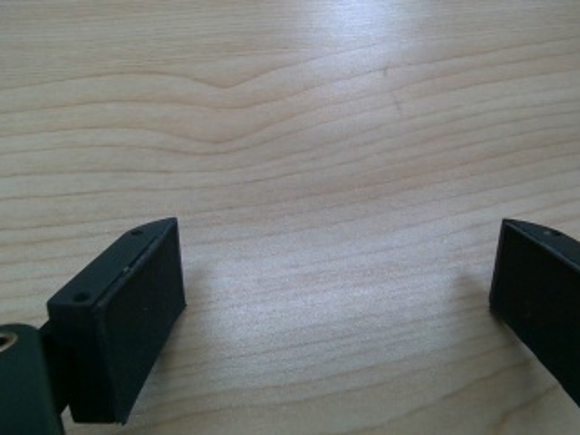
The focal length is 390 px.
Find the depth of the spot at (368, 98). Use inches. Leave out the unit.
5.3
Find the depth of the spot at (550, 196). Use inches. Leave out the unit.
4.5
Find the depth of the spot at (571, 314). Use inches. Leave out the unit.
2.6
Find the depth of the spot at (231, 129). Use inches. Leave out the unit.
5.1
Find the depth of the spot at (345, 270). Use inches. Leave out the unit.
4.2
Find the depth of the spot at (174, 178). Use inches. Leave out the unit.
4.8
